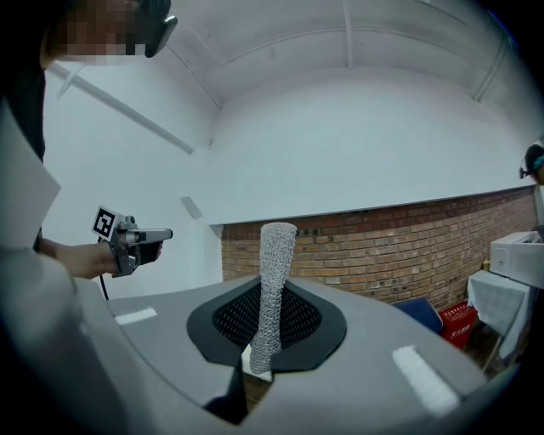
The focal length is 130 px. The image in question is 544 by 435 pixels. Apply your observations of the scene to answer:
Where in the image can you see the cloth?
(274, 273)

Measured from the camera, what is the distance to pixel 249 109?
1194 millimetres

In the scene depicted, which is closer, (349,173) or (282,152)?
(349,173)

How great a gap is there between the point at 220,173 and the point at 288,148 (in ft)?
2.202

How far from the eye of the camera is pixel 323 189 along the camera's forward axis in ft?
2.539

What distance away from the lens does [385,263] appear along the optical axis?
660 millimetres

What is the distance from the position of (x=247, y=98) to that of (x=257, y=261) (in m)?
1.881

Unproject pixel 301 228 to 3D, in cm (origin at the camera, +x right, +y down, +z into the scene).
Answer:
(21.6, 11.5, 93.0)

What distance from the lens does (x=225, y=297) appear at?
0.226ft

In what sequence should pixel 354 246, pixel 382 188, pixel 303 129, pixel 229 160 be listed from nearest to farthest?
pixel 382 188 < pixel 354 246 < pixel 303 129 < pixel 229 160

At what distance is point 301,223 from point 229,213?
574 mm

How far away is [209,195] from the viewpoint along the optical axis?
3.748 ft

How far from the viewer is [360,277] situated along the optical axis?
70.8 cm

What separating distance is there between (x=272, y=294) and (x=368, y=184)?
0.865 metres

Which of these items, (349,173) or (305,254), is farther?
(305,254)

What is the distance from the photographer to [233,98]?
139.2 cm

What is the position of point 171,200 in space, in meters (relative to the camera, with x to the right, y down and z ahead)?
(-0.809, -0.101, 0.861)

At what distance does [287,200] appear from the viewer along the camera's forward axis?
850 millimetres
